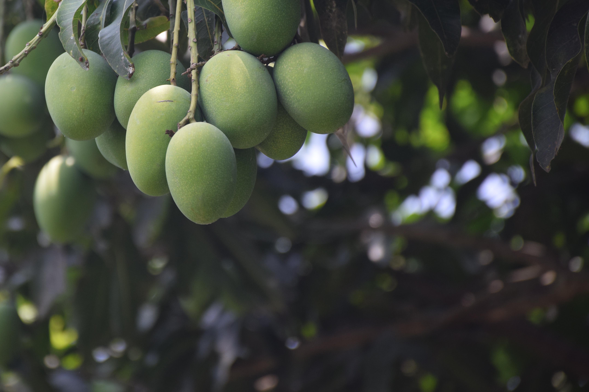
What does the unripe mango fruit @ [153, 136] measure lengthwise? 91 mm.
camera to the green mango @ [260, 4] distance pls 870 mm.
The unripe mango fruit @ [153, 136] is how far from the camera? 859 mm.
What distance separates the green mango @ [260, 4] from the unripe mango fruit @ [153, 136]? 143 mm.
